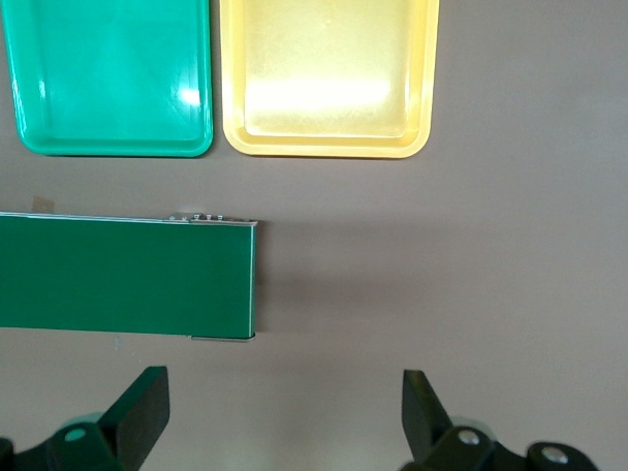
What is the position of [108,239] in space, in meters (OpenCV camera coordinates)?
(-0.255, 0.004, 0.495)

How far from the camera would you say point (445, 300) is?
58.0cm

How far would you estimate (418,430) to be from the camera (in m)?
0.124

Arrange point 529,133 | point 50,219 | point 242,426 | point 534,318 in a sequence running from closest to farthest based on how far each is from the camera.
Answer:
point 50,219
point 529,133
point 534,318
point 242,426

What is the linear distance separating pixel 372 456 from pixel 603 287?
0.433 meters

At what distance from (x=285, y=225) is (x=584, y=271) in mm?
434

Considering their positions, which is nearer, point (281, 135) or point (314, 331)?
point (281, 135)

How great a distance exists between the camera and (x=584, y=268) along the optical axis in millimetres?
569

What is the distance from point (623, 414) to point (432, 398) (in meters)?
0.700

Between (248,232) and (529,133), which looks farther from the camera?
(529,133)

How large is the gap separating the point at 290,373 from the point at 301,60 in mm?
445

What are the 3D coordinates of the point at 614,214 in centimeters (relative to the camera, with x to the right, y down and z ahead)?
(42.1, -3.0, 55.3)

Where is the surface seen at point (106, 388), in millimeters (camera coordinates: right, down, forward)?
(-319, 236, 612)

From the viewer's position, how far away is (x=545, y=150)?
21.08 inches

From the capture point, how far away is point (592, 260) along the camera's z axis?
56.7cm

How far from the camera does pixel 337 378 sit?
0.606 metres

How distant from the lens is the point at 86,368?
0.605 m

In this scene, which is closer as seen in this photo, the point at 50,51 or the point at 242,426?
the point at 50,51

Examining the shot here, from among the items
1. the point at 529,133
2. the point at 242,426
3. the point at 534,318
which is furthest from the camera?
the point at 242,426

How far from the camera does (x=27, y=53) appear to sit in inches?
19.92

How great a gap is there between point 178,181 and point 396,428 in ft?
1.628

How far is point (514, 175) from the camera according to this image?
21.36 inches

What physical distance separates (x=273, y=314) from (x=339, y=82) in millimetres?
335
